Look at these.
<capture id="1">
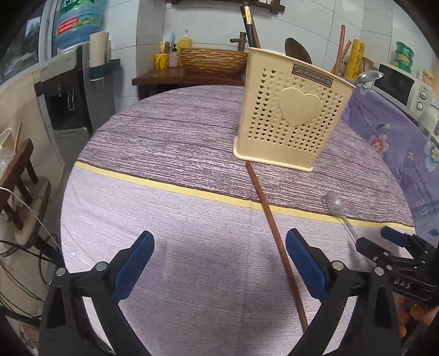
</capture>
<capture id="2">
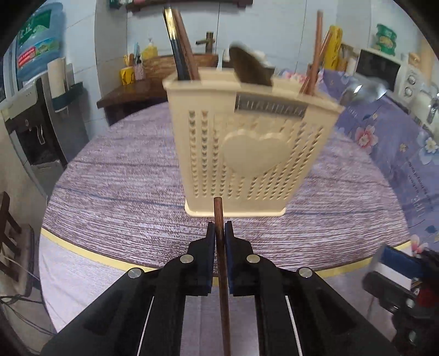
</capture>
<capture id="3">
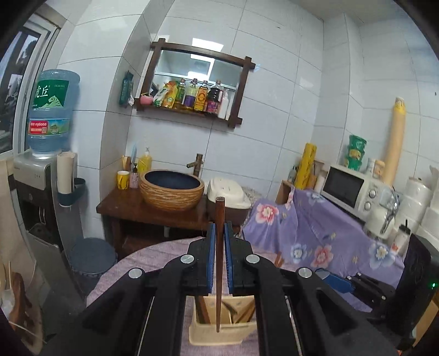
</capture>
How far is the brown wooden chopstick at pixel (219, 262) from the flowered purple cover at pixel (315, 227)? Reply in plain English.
Around 103.2 cm.
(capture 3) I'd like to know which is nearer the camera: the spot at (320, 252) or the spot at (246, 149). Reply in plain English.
The closer one is the spot at (320, 252).
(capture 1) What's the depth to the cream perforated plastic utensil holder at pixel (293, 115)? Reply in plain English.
I'd say 18.1 cm.
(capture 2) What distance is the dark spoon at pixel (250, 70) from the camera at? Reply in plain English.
Somewhere near 10.2 cm.
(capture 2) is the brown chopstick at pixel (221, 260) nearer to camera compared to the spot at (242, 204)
yes
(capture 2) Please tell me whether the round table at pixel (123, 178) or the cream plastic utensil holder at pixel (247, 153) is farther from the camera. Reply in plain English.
The round table is the farther one.
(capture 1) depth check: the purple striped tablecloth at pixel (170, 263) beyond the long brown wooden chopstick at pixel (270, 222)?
no
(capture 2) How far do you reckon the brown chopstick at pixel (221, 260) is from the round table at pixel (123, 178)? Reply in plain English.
roughly 21.0 cm
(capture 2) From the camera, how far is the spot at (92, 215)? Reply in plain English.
Maybe 18.6 cm.
